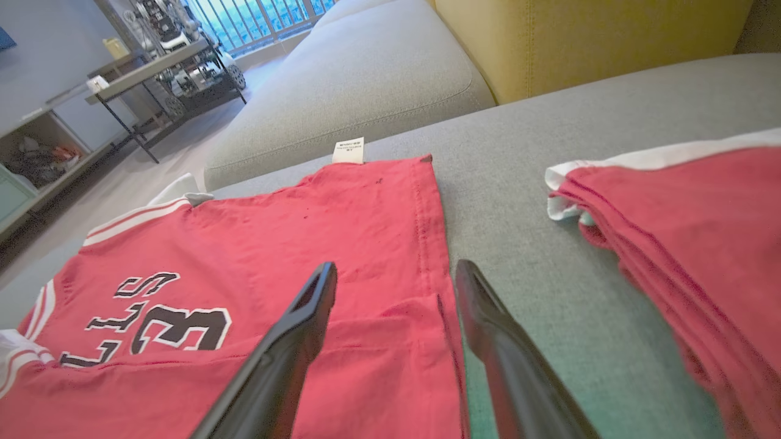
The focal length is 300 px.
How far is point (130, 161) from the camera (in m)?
2.059
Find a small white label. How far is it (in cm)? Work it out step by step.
Location: (348, 150)
Edge pixels: (334, 149), (364, 150)
Size in pixels = √((364 - 334)² + (150 - 149)²) = 30 px
Actual size ≈ 2.6 cm
Distance = focal length × actual size / size in pixels = 300 × 2.6 / 30 = 26.0 cm
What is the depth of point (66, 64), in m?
2.077
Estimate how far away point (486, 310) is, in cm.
8.1
